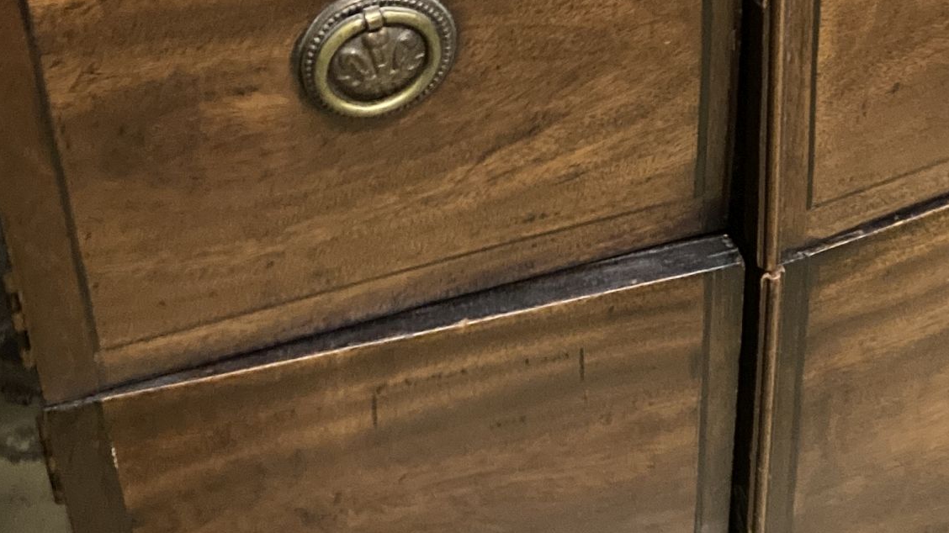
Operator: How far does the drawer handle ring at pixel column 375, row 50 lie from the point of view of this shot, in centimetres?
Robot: ~105.3 cm
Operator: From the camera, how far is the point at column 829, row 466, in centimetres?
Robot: ~126.6 cm
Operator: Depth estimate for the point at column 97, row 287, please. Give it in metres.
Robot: ~1.080 m
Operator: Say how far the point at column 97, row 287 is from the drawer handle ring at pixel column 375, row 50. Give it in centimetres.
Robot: ~13.7 cm
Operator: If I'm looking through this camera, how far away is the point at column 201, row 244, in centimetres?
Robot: ~108.3 cm
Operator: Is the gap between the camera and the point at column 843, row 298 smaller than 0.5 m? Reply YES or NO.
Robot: NO
